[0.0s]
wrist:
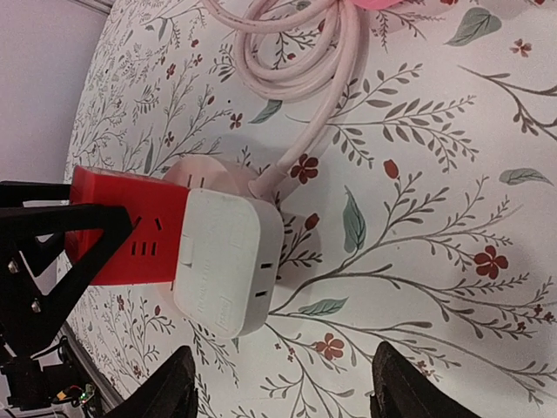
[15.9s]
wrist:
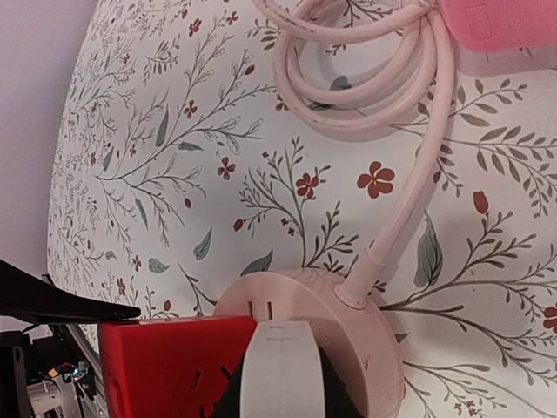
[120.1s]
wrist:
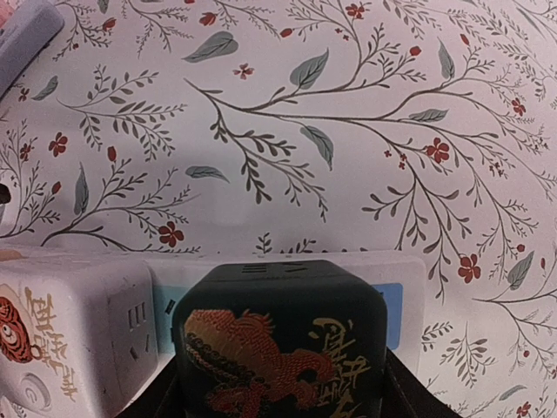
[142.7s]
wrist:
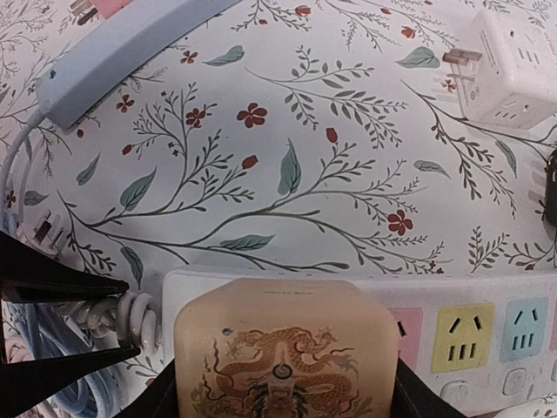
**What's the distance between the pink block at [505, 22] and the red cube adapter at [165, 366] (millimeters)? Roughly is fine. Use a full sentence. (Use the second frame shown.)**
As the crow flies, the pink block at [505, 22] to the red cube adapter at [165, 366] is 176 mm.

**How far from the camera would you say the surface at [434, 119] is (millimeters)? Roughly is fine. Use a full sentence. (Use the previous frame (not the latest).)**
The distance from the camera to the surface at [434, 119] comes out to 160 mm.

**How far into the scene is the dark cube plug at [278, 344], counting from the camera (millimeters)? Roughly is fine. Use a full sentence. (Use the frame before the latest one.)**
The z-distance from the camera to the dark cube plug at [278, 344] is 66 mm.

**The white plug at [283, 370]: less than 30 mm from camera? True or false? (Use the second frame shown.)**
false

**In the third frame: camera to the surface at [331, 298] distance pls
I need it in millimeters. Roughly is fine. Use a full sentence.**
The camera sees the surface at [331, 298] at a depth of 68 mm.

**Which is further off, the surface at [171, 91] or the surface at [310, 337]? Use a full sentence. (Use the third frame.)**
Comparing how far the surface at [171, 91] and the surface at [310, 337] are from the camera, the farther is the surface at [171, 91].

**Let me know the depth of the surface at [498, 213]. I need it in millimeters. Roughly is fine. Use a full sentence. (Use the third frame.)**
The surface at [498, 213] is at a depth of 158 mm.

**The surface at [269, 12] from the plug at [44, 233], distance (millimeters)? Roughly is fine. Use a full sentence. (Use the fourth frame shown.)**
As the crow flies, the surface at [269, 12] to the plug at [44, 233] is 226 mm.

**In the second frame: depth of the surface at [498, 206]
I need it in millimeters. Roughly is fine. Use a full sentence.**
Judging by eye, the surface at [498, 206] is 99 mm from the camera.

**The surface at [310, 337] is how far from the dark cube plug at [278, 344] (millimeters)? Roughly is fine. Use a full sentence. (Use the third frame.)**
Taking depth into account, the dark cube plug at [278, 344] and the surface at [310, 337] are 8 mm apart.

